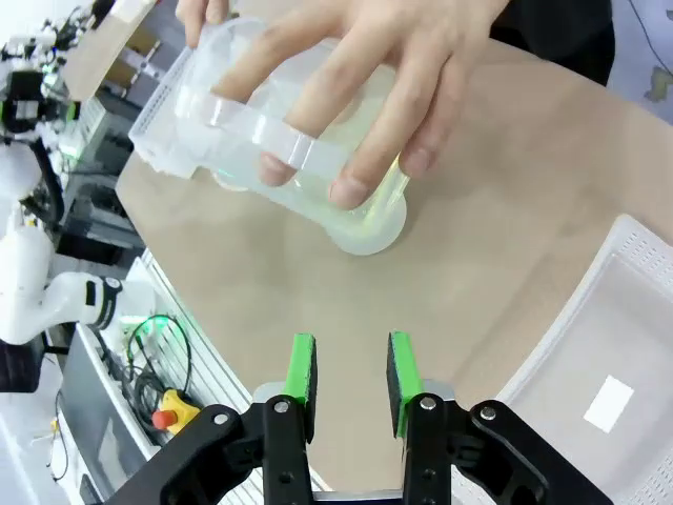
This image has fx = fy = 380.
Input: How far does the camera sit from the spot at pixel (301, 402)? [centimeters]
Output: 11.4cm.
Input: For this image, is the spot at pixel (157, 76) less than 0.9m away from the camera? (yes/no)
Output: No.
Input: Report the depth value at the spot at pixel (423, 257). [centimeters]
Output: 42.8cm.
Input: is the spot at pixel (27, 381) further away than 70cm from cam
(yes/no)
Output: Yes.
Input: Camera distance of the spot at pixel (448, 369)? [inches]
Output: 15.2in.
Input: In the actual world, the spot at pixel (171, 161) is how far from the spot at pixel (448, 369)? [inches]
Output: 21.8in.
